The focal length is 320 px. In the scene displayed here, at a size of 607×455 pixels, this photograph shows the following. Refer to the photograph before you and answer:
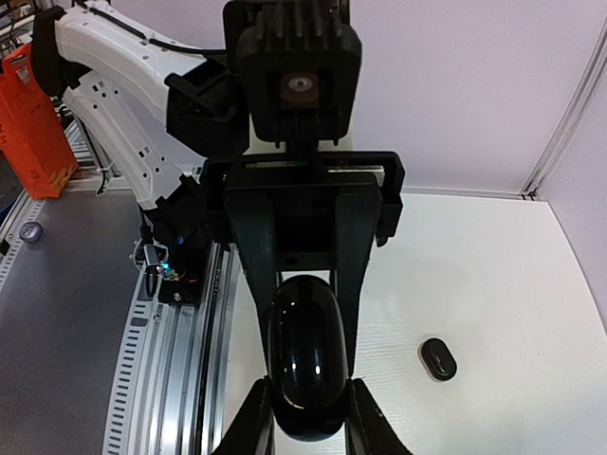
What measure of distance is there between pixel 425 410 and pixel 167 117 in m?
0.459

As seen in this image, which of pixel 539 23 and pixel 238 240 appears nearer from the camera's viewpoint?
pixel 238 240

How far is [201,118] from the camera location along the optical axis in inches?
8.92

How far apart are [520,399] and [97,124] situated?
696mm

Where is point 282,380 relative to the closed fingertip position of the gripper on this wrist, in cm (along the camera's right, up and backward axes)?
(-0.8, 1.0, 1.1)

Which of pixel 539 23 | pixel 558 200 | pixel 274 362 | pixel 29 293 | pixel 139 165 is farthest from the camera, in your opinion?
pixel 558 200

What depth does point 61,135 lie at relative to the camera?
57.9cm

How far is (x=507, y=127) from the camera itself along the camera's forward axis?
573 millimetres

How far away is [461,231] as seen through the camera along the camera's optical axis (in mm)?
571

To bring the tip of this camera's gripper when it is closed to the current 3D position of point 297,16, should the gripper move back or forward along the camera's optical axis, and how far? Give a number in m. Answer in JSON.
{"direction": "back", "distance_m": 0.017}

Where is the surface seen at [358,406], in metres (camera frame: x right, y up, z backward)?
(0.014, -0.046, -0.074)

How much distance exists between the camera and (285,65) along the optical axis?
8.4 centimetres

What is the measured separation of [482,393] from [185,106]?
510 millimetres

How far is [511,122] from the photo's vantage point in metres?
0.564

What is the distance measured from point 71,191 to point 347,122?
0.753m

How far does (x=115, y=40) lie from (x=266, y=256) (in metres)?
0.263

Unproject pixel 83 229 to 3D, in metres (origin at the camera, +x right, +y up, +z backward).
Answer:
(-0.445, -0.007, -0.547)

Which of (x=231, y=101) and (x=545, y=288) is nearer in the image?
(x=231, y=101)

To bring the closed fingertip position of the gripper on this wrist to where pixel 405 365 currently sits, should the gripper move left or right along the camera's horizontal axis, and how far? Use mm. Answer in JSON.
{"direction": "right", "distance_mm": 141}

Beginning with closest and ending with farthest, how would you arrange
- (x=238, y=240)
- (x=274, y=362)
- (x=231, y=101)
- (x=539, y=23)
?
(x=274, y=362) < (x=238, y=240) < (x=231, y=101) < (x=539, y=23)

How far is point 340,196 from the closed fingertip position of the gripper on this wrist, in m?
0.078

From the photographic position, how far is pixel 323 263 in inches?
7.06

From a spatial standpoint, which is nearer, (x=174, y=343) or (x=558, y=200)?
(x=174, y=343)

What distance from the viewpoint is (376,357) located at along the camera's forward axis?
423mm

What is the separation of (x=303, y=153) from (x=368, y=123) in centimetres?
47.5

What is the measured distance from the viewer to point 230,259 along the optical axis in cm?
52.1

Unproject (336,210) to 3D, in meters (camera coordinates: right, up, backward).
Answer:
(0.013, 0.006, -0.132)
